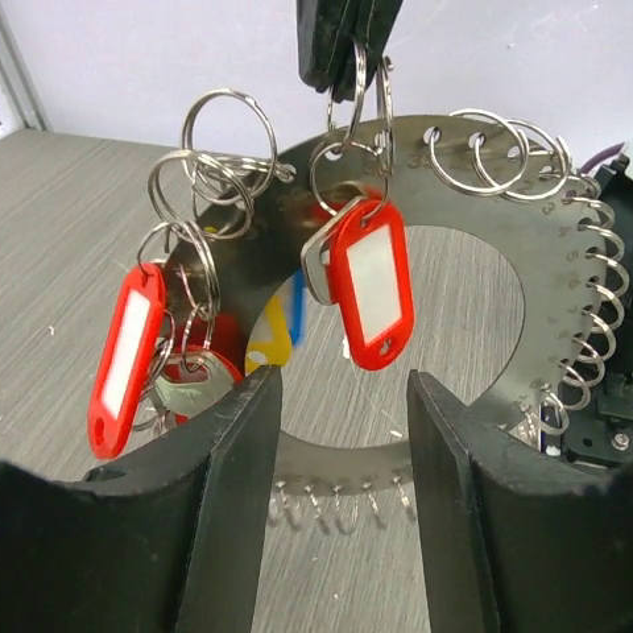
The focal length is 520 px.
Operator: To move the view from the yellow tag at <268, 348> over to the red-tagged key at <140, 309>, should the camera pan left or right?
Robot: left
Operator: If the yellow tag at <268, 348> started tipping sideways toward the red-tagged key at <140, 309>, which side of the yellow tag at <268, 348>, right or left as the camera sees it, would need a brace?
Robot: left
